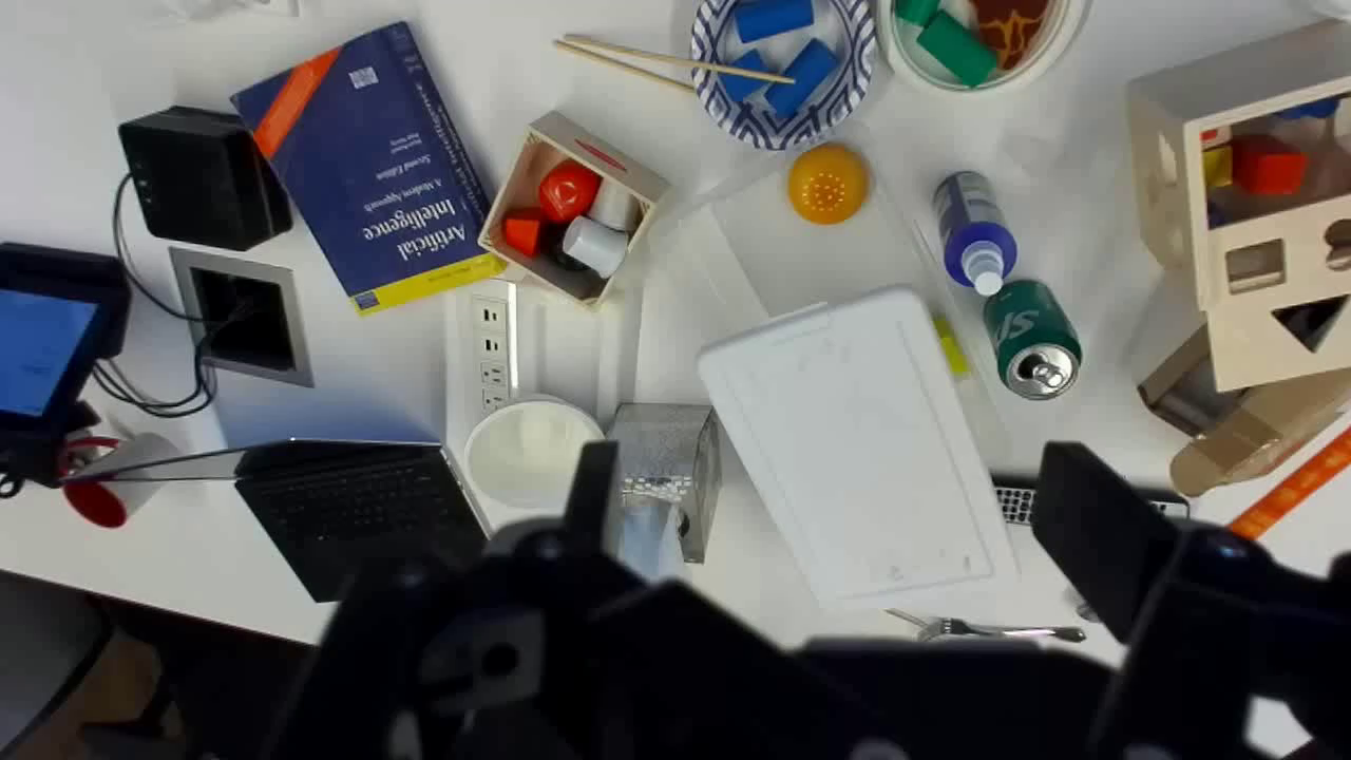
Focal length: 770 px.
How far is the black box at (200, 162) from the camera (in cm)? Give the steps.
True size ≈ 14.9 cm
Endpoints: (182, 107), (229, 248)
Size in pixels = √((229 - 182)² + (248 - 107)²) = 149 px
Distance = focal length × true size / size in pixels = 770 × 14.9 / 149 = 77.0 cm
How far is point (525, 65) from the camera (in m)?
0.73
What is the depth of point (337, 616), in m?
0.10
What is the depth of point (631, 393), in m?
0.90
